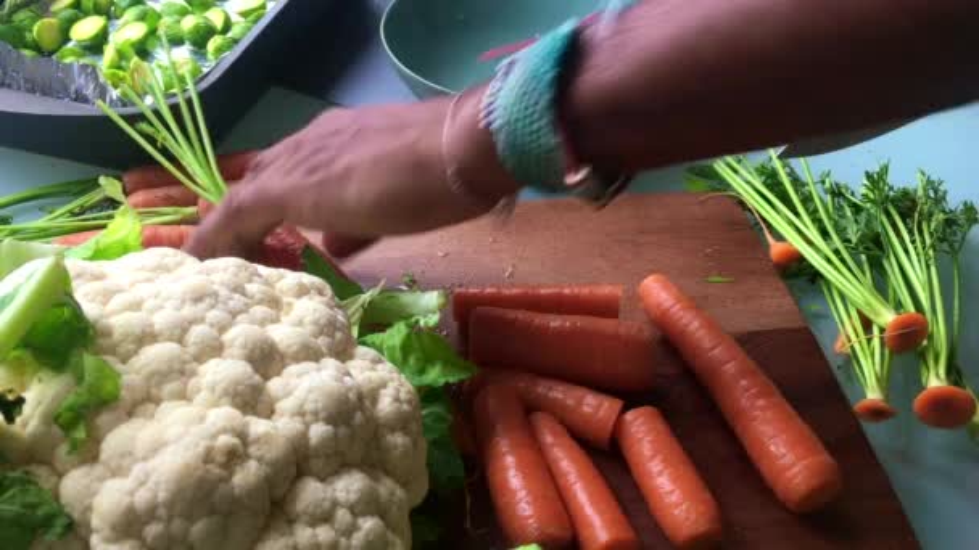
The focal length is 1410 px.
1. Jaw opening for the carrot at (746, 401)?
26 mm.
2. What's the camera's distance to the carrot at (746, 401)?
638 mm.
